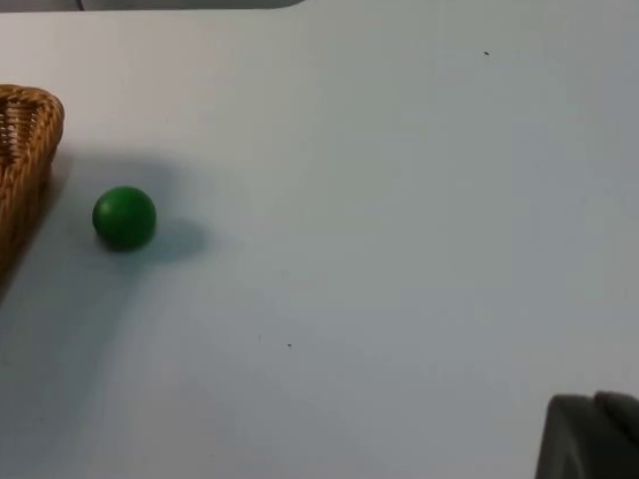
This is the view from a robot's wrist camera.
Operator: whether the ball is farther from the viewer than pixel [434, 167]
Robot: No
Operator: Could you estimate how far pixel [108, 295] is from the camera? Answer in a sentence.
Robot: The distance from the camera to pixel [108, 295] comes out to 48.0 cm.
